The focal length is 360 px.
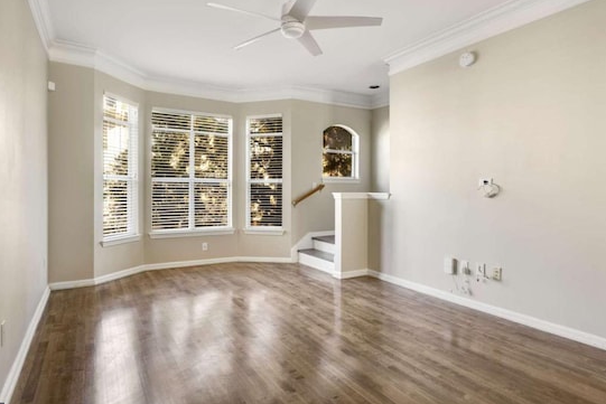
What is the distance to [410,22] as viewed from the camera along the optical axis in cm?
377

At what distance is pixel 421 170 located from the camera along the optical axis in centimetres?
450

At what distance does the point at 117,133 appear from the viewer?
4.97 meters

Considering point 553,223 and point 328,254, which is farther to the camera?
point 328,254

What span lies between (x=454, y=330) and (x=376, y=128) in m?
4.40

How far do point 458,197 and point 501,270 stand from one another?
0.85m

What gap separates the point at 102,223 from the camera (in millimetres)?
4715

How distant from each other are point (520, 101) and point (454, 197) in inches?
45.7

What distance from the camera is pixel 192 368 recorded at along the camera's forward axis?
8.46ft

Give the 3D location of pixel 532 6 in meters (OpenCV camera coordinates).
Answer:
(2.08, -1.78, 3.31)

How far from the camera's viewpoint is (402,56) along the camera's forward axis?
15.1 feet

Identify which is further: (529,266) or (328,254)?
(328,254)

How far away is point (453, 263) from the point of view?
162 inches

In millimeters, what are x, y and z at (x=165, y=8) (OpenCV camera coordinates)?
(-1317, -1850, 3358)

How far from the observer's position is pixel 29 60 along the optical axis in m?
3.01

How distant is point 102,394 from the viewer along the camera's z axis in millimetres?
2241

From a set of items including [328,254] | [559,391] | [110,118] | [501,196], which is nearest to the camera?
[559,391]

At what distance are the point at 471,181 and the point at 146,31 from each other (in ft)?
12.7

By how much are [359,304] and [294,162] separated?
9.29 feet

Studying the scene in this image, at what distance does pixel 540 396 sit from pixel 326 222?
4395 mm

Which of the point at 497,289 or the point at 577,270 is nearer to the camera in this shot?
the point at 577,270

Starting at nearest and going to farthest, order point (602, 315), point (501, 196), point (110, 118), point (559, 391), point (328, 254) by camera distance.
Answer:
point (559, 391)
point (602, 315)
point (501, 196)
point (110, 118)
point (328, 254)

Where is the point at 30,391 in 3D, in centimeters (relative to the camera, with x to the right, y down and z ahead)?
(-170, 118, 227)
